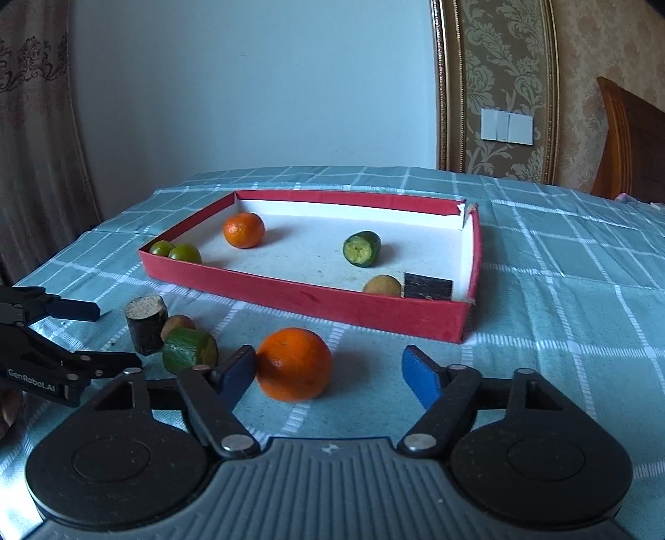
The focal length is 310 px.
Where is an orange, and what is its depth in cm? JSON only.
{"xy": [294, 360], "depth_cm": 15.4}
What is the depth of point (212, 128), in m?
0.847
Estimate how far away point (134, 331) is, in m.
0.196
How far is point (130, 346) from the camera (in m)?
0.214
